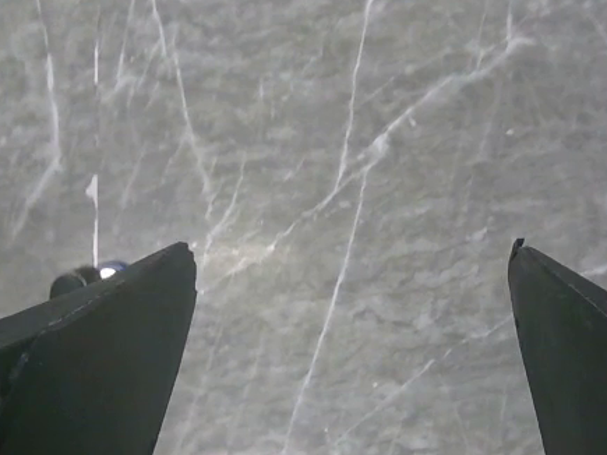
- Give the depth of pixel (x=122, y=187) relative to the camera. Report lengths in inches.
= 18.0
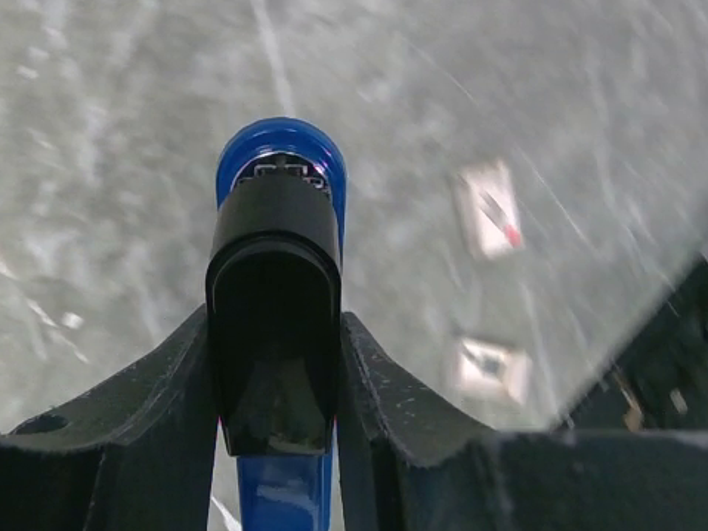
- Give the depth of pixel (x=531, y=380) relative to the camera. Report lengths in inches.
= 15.5
